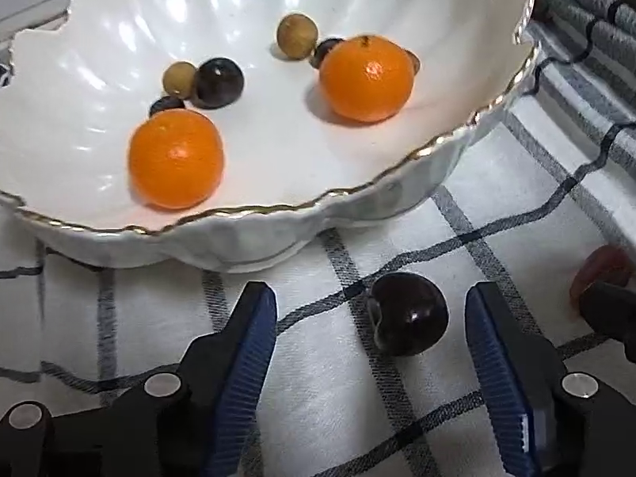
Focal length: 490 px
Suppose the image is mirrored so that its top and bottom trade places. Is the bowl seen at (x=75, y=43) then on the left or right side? left
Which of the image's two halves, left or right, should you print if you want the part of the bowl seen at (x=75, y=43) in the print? left
